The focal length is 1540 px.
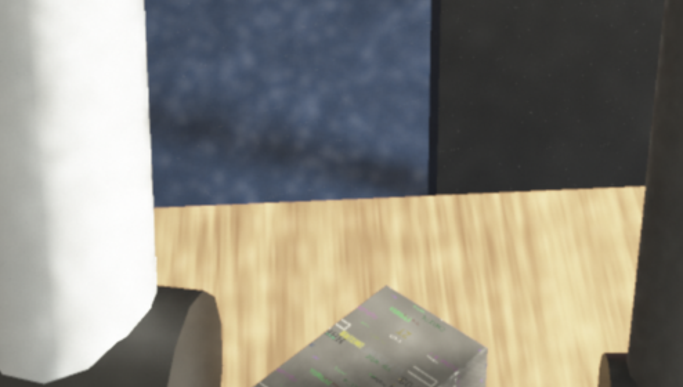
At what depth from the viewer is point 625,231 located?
1015mm

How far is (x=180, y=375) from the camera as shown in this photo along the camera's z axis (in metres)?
0.62

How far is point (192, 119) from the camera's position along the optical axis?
2453 millimetres

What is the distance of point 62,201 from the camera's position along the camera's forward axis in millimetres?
575

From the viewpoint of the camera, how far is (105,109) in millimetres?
568

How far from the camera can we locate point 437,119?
169.8 centimetres

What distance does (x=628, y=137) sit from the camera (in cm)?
171.3

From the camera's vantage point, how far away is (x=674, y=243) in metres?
0.65
